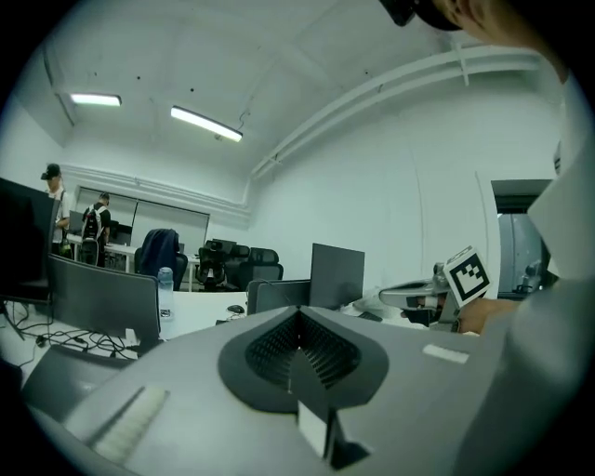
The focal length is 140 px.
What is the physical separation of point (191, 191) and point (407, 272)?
3.394 metres

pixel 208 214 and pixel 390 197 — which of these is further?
pixel 208 214

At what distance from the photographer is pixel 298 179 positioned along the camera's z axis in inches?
88.43

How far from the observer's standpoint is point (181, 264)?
1.006 metres

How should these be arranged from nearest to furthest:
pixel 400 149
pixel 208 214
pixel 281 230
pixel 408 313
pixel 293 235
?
pixel 408 313 → pixel 400 149 → pixel 293 235 → pixel 281 230 → pixel 208 214

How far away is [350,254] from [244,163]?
3384 mm

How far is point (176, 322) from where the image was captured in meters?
0.477

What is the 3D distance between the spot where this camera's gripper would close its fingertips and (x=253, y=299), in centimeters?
56.1

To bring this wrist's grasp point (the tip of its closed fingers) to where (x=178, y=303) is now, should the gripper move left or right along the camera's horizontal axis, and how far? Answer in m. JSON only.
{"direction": "left", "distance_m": 0.716}

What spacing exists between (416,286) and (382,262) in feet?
3.330

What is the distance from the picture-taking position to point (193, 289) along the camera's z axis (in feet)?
8.124

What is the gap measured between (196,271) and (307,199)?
2.452 metres

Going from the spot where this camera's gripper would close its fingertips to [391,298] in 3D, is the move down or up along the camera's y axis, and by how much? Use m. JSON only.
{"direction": "down", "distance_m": 0.060}

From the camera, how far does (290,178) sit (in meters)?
2.443

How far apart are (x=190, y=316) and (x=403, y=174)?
6.145 feet

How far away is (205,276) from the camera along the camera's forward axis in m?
2.215

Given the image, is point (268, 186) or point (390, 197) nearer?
point (390, 197)

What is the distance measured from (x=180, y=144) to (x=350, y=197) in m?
3.543

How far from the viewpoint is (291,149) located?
82.34 inches

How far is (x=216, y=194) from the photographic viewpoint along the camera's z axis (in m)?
2.760

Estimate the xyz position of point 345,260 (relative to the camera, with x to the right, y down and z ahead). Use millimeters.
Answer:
(296, 141, 813)

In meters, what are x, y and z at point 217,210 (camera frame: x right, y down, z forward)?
(-1.873, -0.640, 3.039)

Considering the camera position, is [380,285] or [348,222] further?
[348,222]

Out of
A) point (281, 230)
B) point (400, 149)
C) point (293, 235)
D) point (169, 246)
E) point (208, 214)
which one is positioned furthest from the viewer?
point (208, 214)

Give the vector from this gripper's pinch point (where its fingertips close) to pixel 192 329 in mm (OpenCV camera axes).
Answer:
(-467, 357, 363)

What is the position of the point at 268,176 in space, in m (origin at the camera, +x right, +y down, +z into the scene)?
(-0.683, -1.501, 3.229)

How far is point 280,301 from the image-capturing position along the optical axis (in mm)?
637
